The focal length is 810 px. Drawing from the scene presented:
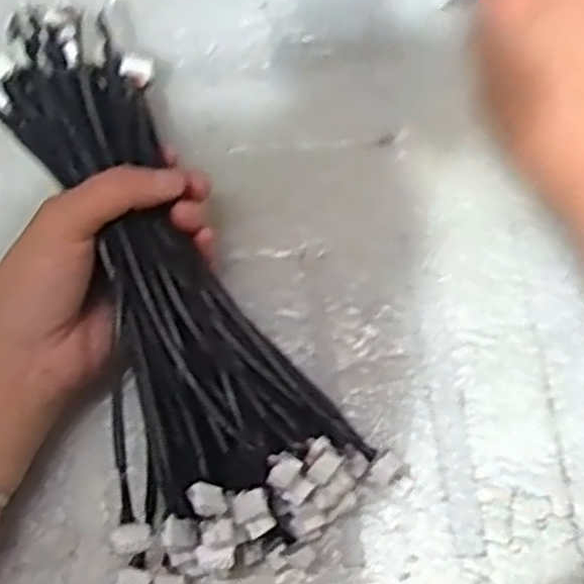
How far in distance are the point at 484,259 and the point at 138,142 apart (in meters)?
0.175

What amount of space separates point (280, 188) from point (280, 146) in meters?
0.025

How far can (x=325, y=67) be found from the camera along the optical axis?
0.426 meters

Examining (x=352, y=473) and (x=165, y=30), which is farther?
(x=165, y=30)

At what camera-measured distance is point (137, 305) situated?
14.01 inches

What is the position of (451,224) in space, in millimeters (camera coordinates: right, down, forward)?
(80, -34, 401)

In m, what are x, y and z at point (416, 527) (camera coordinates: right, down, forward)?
(0.056, 0.107, 0.360)

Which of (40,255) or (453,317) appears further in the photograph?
(453,317)

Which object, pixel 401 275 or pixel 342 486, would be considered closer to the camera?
pixel 342 486

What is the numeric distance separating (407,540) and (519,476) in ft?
0.193

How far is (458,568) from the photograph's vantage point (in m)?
0.352

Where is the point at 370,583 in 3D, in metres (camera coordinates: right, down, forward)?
(0.035, 0.129, 0.355)

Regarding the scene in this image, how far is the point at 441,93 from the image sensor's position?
41.4 centimetres

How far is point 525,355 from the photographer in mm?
378

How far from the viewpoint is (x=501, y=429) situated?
37.0cm

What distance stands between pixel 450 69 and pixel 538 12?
0.103m

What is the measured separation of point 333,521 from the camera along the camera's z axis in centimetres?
36.2

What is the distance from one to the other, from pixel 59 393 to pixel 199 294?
0.241ft

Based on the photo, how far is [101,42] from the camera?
1.309 ft

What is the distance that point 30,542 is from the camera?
0.373 meters

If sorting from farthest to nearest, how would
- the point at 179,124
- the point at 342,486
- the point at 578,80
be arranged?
the point at 179,124
the point at 342,486
the point at 578,80

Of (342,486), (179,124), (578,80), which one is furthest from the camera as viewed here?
(179,124)

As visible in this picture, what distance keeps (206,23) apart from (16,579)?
30.0 cm
